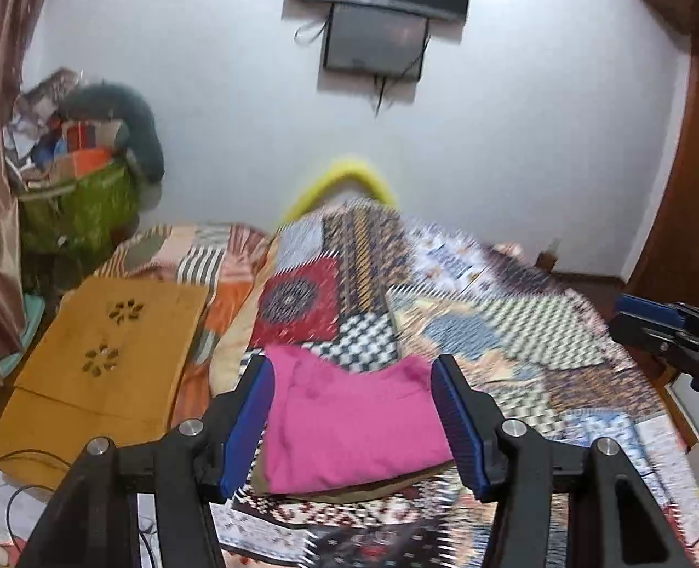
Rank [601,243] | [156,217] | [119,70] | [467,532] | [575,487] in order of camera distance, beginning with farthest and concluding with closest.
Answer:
[601,243] > [156,217] > [119,70] > [467,532] > [575,487]

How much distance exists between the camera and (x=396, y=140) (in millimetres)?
1380

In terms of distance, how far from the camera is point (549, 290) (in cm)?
68.2

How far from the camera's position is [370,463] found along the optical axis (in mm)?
302

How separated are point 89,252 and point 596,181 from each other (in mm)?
2578

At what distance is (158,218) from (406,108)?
4.201ft

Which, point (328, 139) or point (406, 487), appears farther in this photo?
point (328, 139)

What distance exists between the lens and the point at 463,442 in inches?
3.34

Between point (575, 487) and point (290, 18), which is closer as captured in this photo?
point (575, 487)

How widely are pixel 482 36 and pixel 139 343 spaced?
164.7 cm

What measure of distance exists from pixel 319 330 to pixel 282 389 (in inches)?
7.78

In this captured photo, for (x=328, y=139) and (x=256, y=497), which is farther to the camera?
(x=328, y=139)

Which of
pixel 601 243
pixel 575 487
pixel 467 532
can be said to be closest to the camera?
pixel 575 487

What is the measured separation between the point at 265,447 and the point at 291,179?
129.6 centimetres

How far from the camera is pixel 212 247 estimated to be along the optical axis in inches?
34.16

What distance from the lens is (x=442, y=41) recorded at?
44.44 inches

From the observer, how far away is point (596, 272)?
6.371ft

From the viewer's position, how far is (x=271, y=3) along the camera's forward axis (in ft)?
3.236

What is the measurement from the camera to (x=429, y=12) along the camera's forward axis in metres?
0.999

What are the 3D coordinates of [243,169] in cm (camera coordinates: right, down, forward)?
(-47.0, -50.5, 138.4)

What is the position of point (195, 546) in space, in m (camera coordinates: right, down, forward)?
(-0.030, 0.051, 0.045)

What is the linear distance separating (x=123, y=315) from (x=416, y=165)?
1.313 m

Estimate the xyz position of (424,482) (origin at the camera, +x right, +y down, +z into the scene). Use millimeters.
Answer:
(82, 220, 320)
